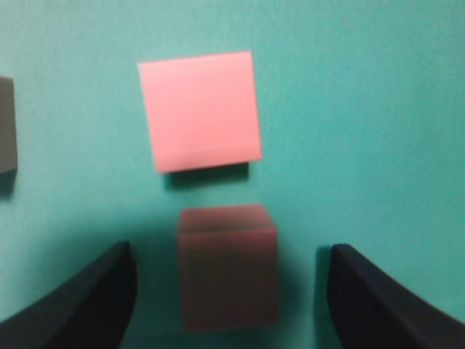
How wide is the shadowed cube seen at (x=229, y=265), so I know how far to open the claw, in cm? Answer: 2.8 cm
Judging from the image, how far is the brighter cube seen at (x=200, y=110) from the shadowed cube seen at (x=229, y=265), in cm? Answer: 4.5 cm
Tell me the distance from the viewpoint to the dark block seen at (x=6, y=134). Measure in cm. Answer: 11.4 cm
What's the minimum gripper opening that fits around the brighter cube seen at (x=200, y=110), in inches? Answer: 1.2 in
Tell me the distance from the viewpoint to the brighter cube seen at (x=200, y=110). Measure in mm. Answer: 96 mm
